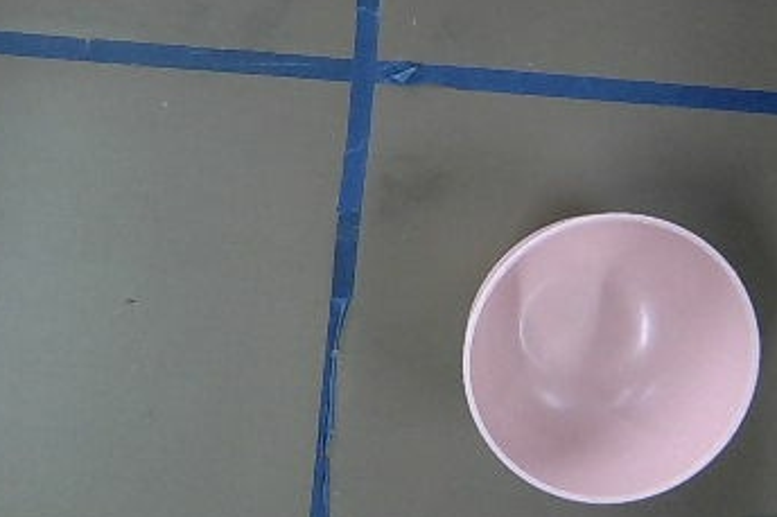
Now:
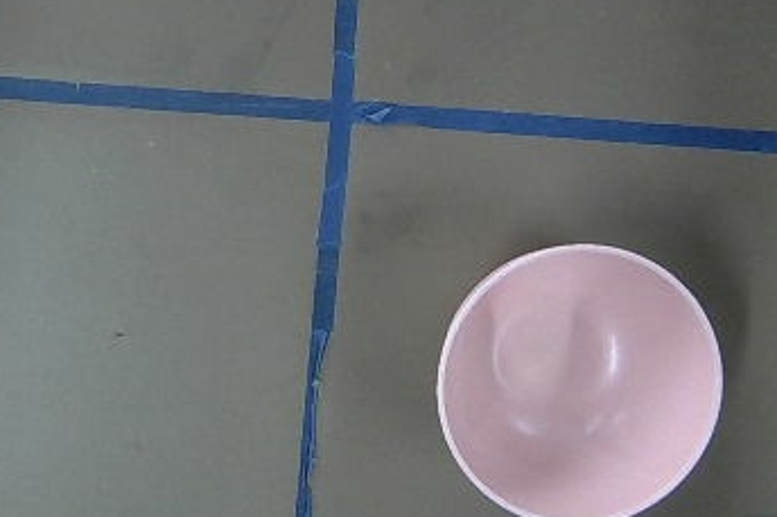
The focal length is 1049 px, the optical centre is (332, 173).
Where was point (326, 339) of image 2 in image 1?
[346, 308]
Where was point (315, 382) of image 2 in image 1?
[334, 352]
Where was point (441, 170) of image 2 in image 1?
[468, 133]
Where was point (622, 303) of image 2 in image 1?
[655, 273]
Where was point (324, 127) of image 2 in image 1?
[345, 87]
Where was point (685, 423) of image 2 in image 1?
[719, 396]
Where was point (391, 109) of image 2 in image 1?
[416, 69]
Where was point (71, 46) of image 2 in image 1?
[80, 0]
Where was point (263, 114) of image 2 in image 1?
[282, 72]
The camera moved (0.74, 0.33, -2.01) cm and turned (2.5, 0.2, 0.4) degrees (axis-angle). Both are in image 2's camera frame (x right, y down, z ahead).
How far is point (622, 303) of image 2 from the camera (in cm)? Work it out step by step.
Same point in image 1: (655, 273)
Lens distortion: small
With the camera's turn undone = (655, 273) rotated by (-2.5, -0.2, -0.4) degrees = (653, 317)
Shift in x = 653 − 622 = 31 px
Pixels from centre = 653 − 332 = 321 px
Depth = (focal length × move right − pixels from centre × move ahead) / shift = (1049 × 0.74 − 321 × (-2.01)) / 31 = (776.26 − (-645.21)) / 31 = 1421.47 / 31 = 45.9 cm
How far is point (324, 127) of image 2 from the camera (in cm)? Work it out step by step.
Same point in image 1: (345, 87)
Lens distortion: small
With the camera's turn undone = (345, 87) rotated by (-2.5, -0.2, -0.4) degrees = (341, 133)
Shift in x = 341 − 324 = 17 px
Pixels from centre = 341 − 332 = 9 px
Depth = (focal length × move right − pixels from centre × move ahead) / shift = (1049 × 0.74 − 9 × (-2.01)) / 17 = (776.26 − (-18.09)) / 17 = 794.35 / 17 = 46.7 cm
